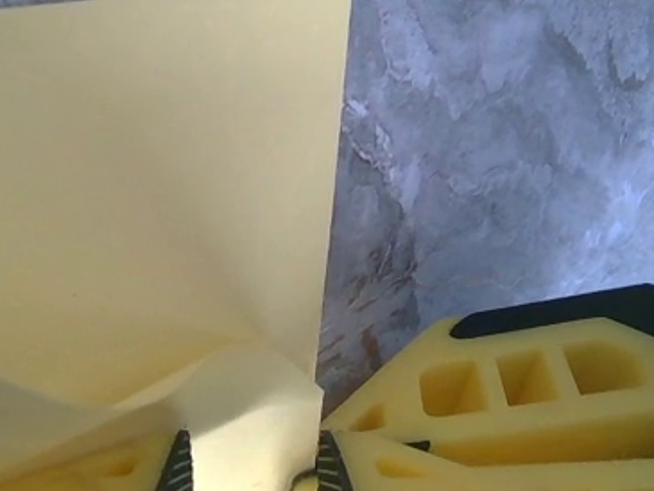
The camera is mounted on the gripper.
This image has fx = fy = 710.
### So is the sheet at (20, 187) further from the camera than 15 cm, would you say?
No.

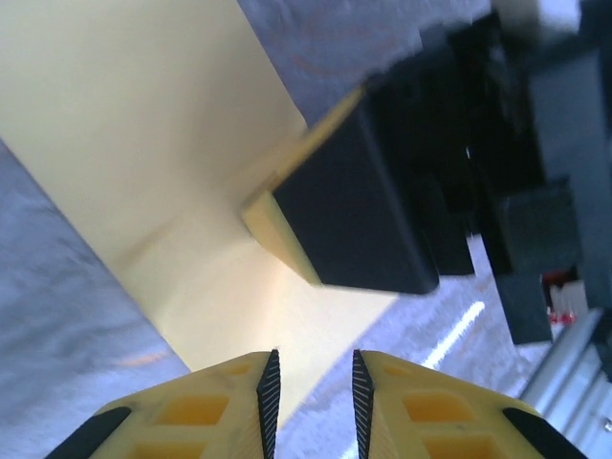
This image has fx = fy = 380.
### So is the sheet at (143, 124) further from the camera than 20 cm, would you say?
No.

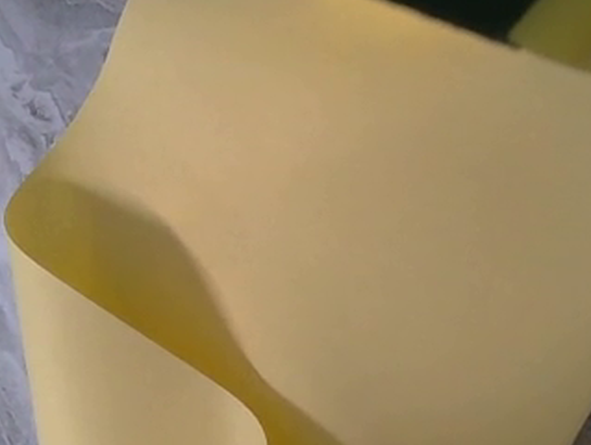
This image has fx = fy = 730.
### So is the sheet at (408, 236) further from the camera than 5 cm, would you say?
Yes.

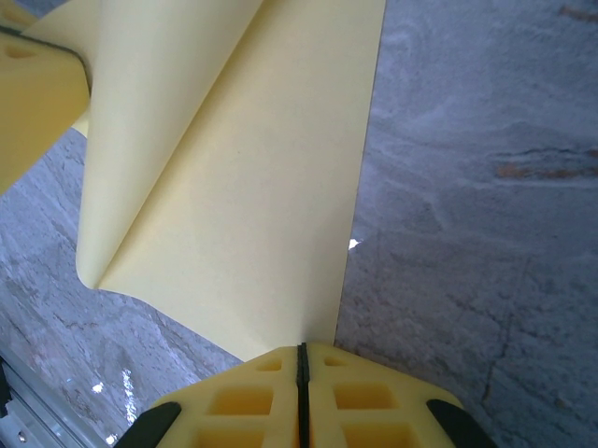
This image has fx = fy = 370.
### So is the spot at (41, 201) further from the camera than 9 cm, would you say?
Yes.

